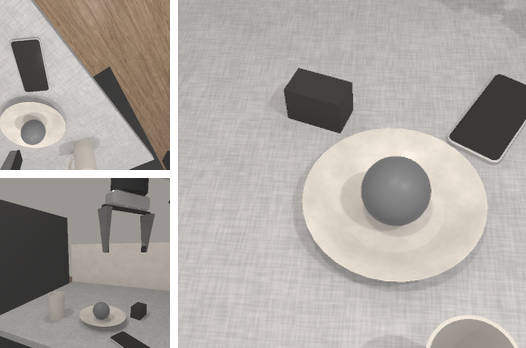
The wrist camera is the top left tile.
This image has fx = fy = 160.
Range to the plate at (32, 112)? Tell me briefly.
Looks like 18.7 inches.

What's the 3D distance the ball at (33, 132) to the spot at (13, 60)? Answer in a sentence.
They're about 7.9 inches apart.

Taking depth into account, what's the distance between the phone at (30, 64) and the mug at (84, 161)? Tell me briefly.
13.2 inches

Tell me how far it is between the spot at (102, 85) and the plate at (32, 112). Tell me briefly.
Roughly 36.1 inches in a straight line.

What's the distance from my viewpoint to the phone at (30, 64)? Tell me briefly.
15.3 inches, roughly.

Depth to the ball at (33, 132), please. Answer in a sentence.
I'd estimate 17.1 inches.

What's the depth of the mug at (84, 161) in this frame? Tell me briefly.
Maybe 19.6 inches.

